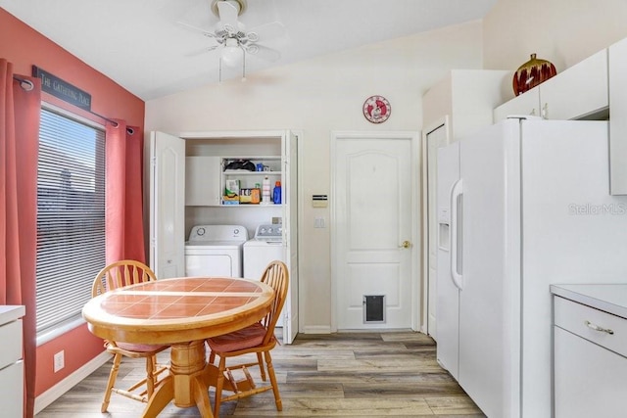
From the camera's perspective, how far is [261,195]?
3.74 metres

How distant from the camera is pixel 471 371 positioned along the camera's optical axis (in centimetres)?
197

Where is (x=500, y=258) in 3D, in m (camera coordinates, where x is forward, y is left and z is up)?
(1.67, -0.96, -0.26)

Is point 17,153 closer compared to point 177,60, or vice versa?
point 17,153

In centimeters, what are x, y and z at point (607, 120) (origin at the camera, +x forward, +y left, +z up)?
(168, -152, 46)

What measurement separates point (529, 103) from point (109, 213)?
3230mm

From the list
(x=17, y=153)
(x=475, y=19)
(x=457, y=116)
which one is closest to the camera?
(x=17, y=153)

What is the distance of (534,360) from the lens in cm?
162

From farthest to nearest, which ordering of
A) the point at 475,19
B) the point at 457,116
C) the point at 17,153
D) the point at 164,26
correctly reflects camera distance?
1. the point at 475,19
2. the point at 457,116
3. the point at 164,26
4. the point at 17,153

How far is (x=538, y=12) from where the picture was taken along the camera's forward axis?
2469 mm

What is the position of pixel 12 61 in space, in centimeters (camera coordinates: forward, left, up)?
(185, 171, 84)

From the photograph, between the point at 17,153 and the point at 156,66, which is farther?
the point at 156,66

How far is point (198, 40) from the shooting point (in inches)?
95.8

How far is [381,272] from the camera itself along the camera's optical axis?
3344mm

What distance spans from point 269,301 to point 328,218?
60.4 inches

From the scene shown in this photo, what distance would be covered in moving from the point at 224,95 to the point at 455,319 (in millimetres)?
2902

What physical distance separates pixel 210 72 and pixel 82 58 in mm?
996

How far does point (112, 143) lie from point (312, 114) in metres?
1.81

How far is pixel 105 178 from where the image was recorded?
108 inches

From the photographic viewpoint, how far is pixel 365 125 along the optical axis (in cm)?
329

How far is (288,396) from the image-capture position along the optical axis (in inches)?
85.4

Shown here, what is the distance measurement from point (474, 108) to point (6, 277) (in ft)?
10.8

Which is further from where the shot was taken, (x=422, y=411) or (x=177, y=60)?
(x=177, y=60)
